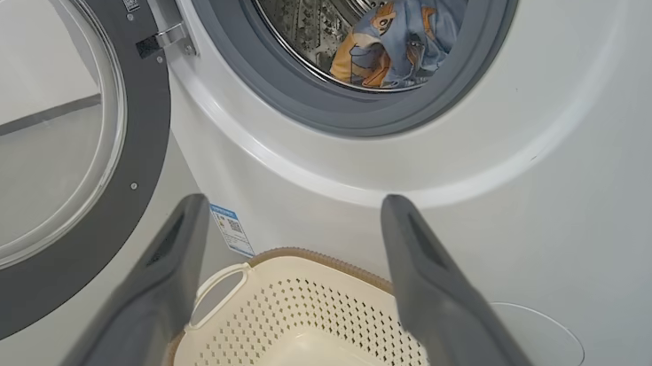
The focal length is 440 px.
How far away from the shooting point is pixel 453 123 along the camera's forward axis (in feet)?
1.217

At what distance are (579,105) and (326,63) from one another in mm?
292

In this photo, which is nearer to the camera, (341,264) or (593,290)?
(593,290)

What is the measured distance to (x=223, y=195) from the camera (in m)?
0.630

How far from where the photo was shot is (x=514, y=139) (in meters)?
0.347

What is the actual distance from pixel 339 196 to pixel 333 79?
13.4 centimetres

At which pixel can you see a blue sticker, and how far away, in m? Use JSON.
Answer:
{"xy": [230, 229], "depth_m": 0.686}

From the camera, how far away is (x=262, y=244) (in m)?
0.658

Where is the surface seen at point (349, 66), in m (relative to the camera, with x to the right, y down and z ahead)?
(0.026, -0.133, 0.495)

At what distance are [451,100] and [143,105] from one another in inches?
12.76

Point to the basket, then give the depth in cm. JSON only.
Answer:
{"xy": [317, 332], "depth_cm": 59.3}

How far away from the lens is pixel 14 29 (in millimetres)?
354

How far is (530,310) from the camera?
43.4cm

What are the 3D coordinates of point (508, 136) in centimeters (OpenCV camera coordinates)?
(13.9, -3.6, 34.9)

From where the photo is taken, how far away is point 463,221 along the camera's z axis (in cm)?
40.8

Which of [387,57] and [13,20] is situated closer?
[13,20]

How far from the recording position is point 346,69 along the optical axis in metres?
0.499

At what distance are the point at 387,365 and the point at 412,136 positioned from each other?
28.5 cm
